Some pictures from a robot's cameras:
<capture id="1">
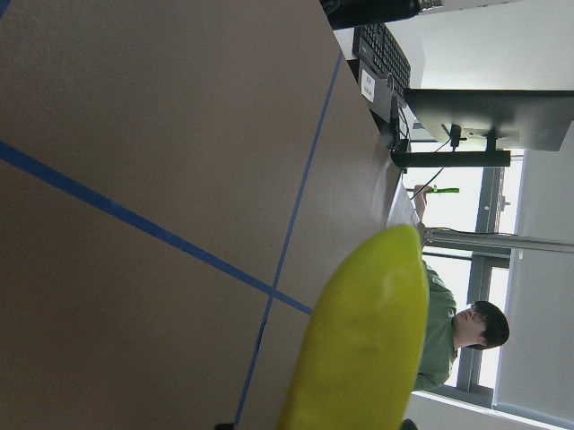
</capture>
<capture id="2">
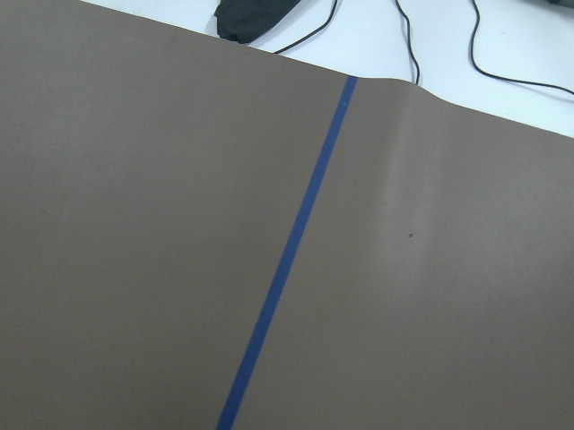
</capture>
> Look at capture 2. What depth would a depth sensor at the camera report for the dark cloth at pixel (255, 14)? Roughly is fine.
57 cm.
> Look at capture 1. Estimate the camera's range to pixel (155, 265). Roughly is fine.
37 cm.
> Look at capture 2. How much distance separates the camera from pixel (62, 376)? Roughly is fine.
29 cm.
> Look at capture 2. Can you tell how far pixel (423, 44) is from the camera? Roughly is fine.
59 cm.
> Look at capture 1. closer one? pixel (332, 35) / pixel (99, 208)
Pixel (99, 208).
